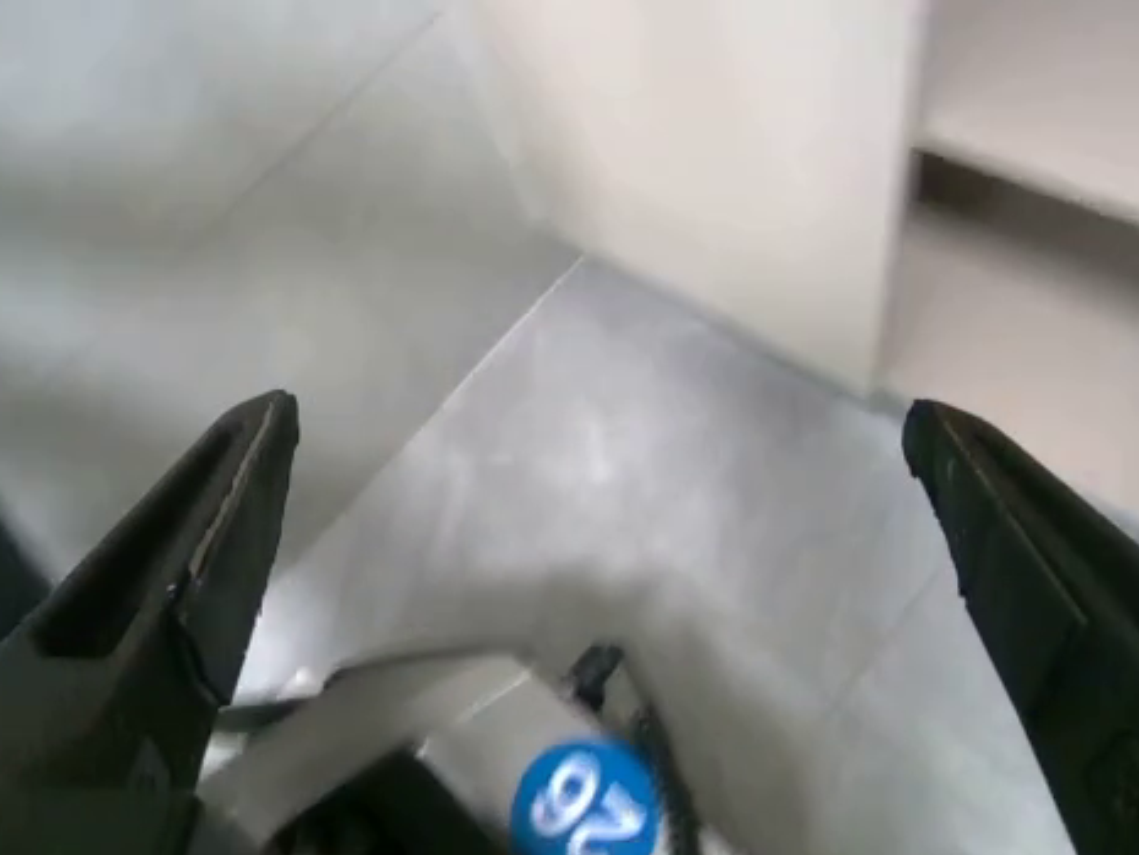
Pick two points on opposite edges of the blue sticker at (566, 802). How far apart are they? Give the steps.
True size ≈ 9.6 cm
Endpoints: (515, 802), (657, 802)
Apparent size = 657 − 515 = 142 px
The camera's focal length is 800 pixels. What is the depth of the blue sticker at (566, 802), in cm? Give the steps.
Depth = focal length × true size ÷ apparent size = 800 × 9.6 ÷ 142 = 54.1 cm
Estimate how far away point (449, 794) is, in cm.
54.9
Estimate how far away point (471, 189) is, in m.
0.845
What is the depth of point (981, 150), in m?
0.473
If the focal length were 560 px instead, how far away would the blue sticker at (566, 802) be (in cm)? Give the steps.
Depth = focal length × true size ÷ apparent size = 560 × 9.6 ÷ 142 = 37.9 cm
